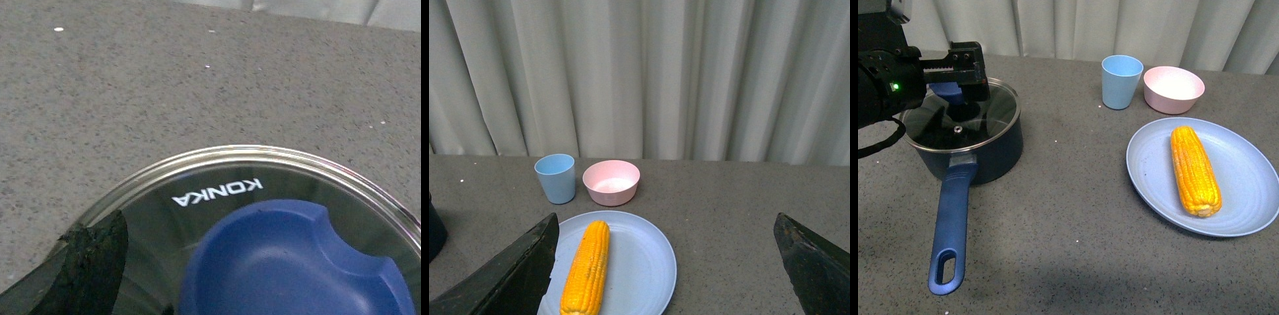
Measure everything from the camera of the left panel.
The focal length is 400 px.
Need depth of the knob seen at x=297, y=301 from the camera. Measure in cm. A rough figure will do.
10
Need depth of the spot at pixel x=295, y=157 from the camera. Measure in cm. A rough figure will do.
17
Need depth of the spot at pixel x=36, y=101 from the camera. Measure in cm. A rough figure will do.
31
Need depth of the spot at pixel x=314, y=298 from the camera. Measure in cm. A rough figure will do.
10
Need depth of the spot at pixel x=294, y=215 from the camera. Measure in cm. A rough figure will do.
10
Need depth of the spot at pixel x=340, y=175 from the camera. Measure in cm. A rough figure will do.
16
